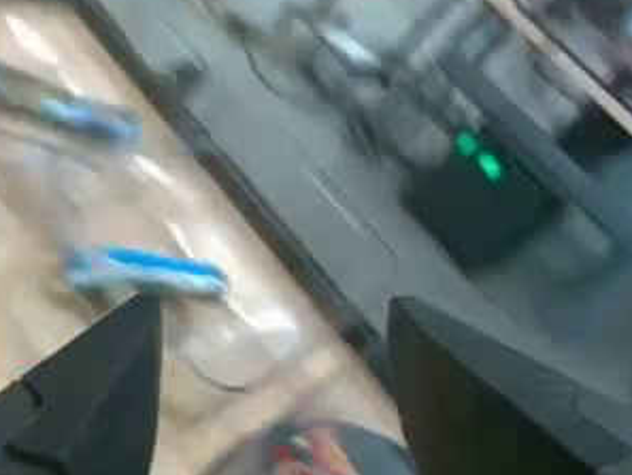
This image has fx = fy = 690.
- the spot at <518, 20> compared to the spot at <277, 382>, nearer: the spot at <277, 382>
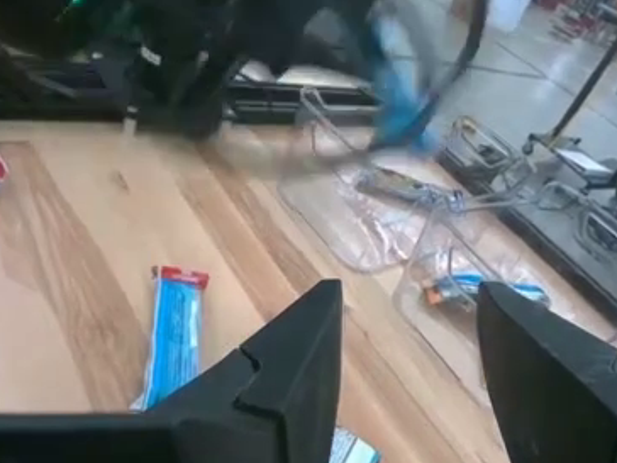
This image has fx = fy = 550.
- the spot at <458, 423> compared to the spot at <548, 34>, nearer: the spot at <458, 423>
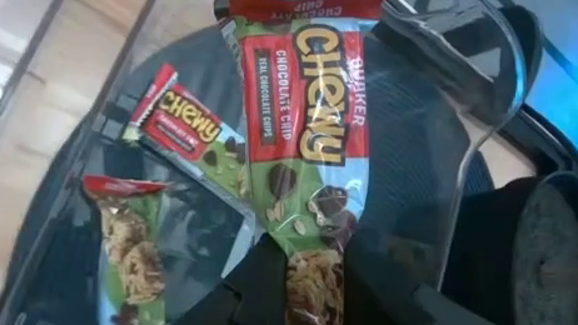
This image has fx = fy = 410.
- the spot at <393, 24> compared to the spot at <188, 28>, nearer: the spot at <188, 28>
